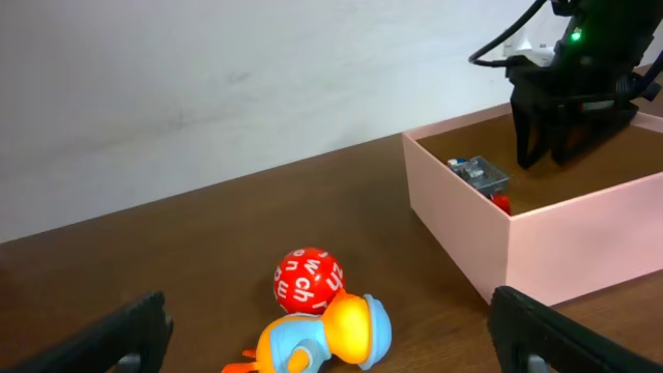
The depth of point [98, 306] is 400 mm.
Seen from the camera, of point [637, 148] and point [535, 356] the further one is point [637, 148].
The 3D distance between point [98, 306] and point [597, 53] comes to 569 mm.
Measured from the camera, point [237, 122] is 593 mm away.
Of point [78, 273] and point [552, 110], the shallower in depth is point [552, 110].
